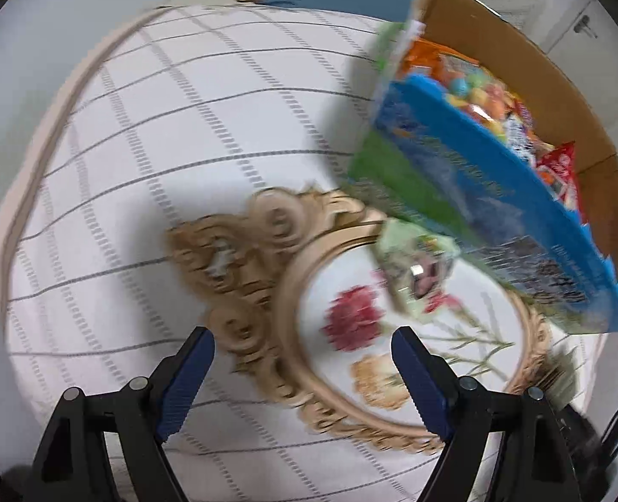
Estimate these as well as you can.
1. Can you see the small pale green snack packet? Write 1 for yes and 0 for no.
1
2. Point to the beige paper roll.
This image doesn't seem to have a beige paper roll in it.
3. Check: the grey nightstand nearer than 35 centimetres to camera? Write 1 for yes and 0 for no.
I can't answer that: there isn't a grey nightstand in the photo.
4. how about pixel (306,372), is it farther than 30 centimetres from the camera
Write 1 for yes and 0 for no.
0
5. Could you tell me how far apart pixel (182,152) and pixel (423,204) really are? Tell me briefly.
A string stretched from pixel (182,152) to pixel (423,204) would measure 15.5 centimetres.
